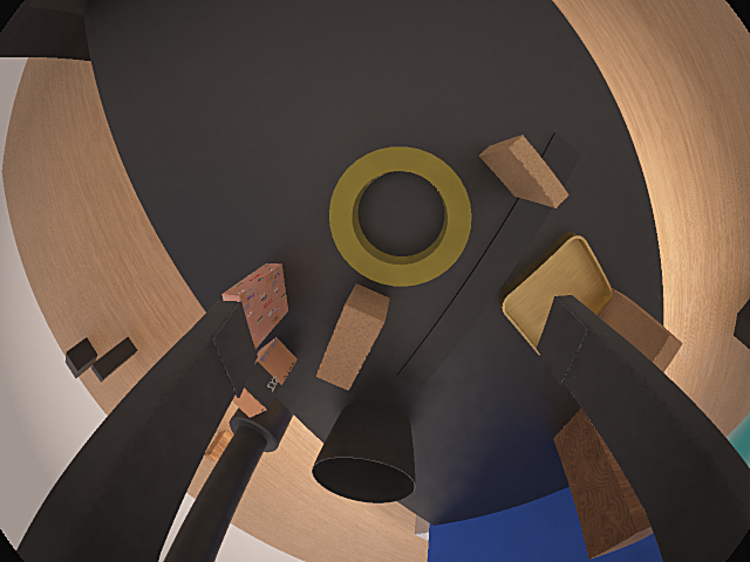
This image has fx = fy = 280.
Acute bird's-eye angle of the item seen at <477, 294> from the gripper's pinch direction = 62°
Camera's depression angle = 67°
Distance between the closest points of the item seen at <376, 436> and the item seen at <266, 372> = 3.1 inches
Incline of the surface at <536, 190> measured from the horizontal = 89°
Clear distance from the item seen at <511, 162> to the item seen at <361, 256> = 1.1 inches
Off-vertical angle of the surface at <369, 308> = 1°
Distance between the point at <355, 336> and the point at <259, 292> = 3.6 inches
